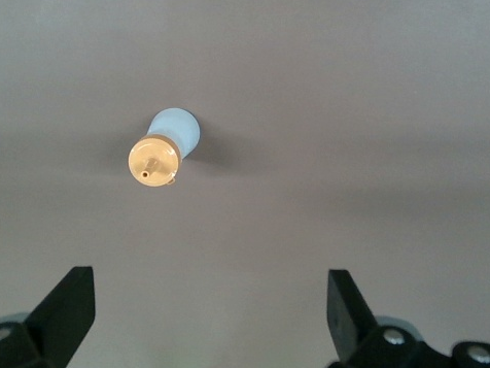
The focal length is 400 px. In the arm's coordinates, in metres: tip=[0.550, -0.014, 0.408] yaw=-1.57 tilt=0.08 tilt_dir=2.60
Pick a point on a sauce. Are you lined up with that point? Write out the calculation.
Sauce: pixel (164, 155)
Going straight down, the gripper lands at: (241, 122)
Offset right in the image ≈ -0.076 m
Offset up in the image ≈ -0.009 m
Image right, in the arm's axes = (cos(yaw), sin(yaw)) = (cos(-1.57), sin(-1.57)) = (0.001, -1.000)
Image up, in the arm's axes = (-sin(yaw), cos(yaw)) = (1.000, 0.001)
Move = offset right × image right + offset up × image up = -0.076 × (0.001, -1.000) + (-0.009) × (1.000, 0.001) = (-0.009, 0.076) m
New position = tip + move = (0.550, -0.014) + (-0.009, 0.076) = (0.541, 0.062) m
Distance to move = √((-0.009)² + 0.076²) = 0.077 m
Lined up (within 0.02 m)? 0.077 ≥ 0.02, so no
